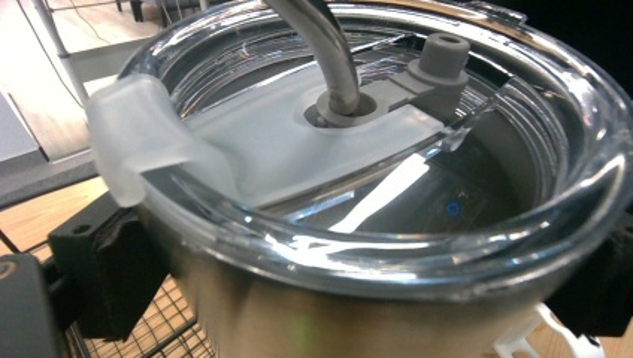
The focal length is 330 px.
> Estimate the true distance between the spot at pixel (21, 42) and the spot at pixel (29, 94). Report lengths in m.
0.90m
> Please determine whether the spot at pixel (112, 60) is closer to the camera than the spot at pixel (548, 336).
no
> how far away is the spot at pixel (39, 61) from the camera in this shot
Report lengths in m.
2.44m
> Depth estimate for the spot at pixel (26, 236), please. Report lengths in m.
0.36m
